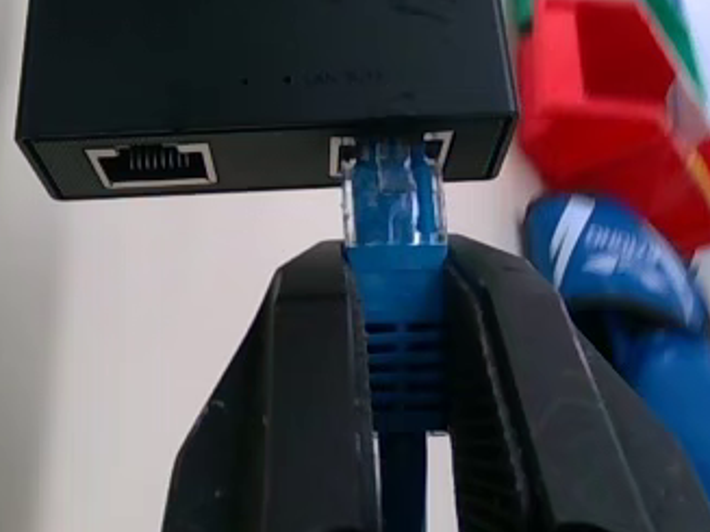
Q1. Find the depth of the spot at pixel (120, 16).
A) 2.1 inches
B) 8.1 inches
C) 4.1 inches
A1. C

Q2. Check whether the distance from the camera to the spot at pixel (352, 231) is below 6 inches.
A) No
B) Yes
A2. B

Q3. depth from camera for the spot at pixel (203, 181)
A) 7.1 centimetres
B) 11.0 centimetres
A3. B

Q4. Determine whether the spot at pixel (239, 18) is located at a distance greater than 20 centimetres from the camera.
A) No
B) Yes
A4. A

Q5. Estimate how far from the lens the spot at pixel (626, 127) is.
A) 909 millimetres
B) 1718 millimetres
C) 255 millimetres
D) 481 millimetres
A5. D

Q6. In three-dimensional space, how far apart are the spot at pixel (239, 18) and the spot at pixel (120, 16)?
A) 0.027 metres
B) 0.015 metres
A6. B

